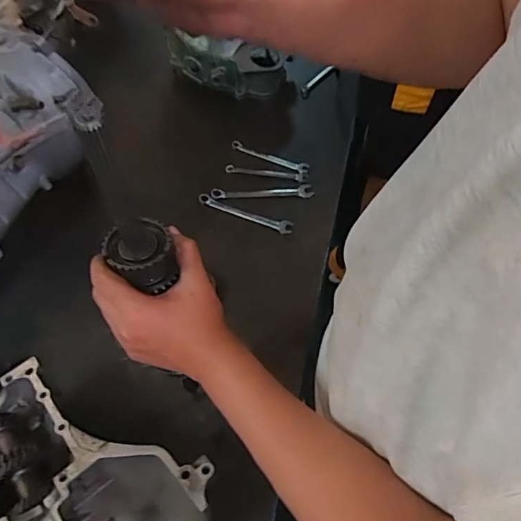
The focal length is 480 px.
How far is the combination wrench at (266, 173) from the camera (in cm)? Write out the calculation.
Edge pixels: (224, 170), (307, 178)
Real size across the line of sight: about 16.8 cm
Size in the image = sqrt((307 - 224)^2 + (178 - 170)^2) = 83 px
Distance = focal length * real size / size in the image = 480 * 16.8 / 83 = 97.2 cm
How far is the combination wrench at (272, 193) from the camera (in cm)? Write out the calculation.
Edge pixels: (208, 193), (314, 191)
Real size across the line of sight: about 20.6 cm
Size in the image = sqrt((314 - 208)^2 + (193 - 191)^2) = 106 px
Distance = focal length * real size / size in the image = 480 * 20.6 / 106 = 93.3 cm
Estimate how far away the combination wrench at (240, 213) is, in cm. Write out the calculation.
Edge pixels: (198, 198), (293, 230)
Real size across the line of sight: about 18.7 cm
Size in the image = sqrt((293 - 198)^2 + (230 - 198)^2) = 100 px
Distance = focal length * real size / size in the image = 480 * 18.7 / 100 = 89.8 cm
